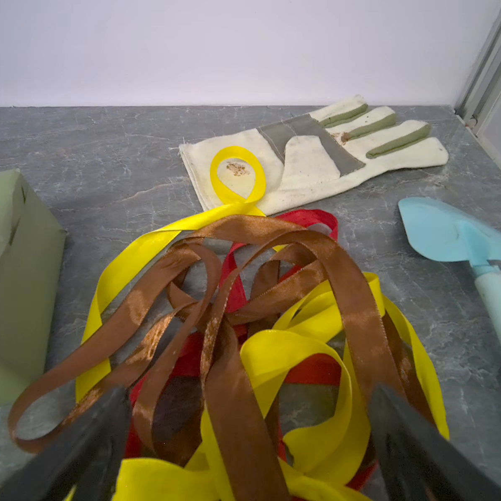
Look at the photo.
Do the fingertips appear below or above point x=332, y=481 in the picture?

Above

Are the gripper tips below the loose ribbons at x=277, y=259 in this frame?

Yes

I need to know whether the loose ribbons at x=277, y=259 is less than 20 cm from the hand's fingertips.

Yes

